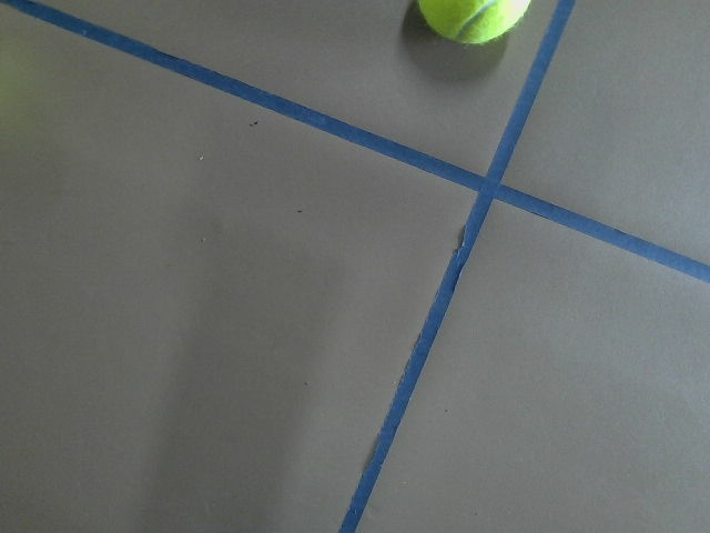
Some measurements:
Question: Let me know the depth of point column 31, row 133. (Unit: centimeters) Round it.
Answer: 35

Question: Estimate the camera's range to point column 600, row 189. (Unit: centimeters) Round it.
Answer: 33

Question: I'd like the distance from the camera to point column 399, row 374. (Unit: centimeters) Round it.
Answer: 34

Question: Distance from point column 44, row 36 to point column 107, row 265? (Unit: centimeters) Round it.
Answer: 16

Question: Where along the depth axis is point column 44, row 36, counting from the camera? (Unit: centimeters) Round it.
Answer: 34

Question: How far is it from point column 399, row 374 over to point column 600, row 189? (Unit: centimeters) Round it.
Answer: 18

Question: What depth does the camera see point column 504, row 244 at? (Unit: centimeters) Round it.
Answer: 33

